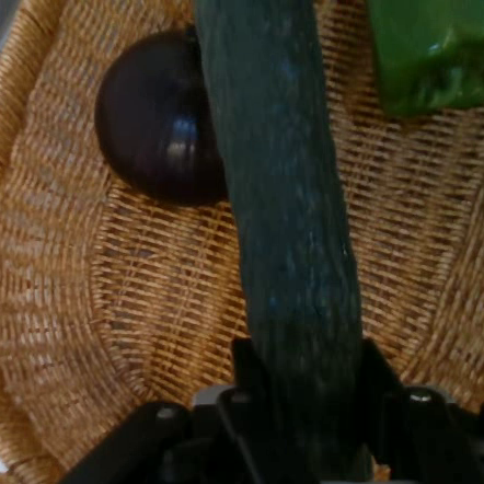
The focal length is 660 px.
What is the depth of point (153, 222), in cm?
34.3
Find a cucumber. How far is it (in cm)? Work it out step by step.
Position in the image: (261, 46)
Opposite edges: (239, 246), (348, 228)
Size in the image = sqrt((348 - 239)**2 + (246 - 228)**2) = 110 px
True size ~ 2.6 cm
Depth = focal length * true size / size in the image = 660 * 2.6 / 110 = 15.6 cm
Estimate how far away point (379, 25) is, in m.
0.272
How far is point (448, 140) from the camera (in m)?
0.308
